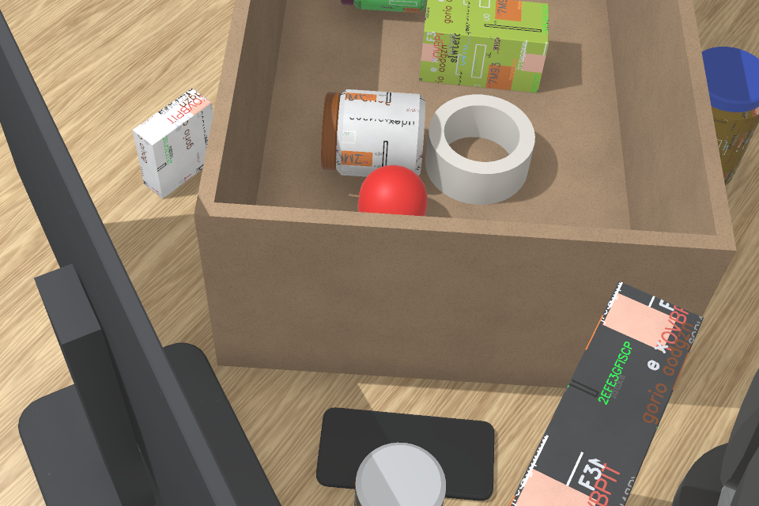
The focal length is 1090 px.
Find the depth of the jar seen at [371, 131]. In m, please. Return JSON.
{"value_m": 1.044}
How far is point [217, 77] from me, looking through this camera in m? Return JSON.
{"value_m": 1.188}
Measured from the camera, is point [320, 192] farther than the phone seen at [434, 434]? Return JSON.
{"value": true}
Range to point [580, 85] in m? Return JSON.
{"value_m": 1.199}
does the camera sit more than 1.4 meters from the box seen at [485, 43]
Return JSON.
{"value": false}
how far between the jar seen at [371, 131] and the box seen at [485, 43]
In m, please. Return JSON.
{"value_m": 0.183}
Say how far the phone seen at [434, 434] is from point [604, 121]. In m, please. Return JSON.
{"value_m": 0.424}
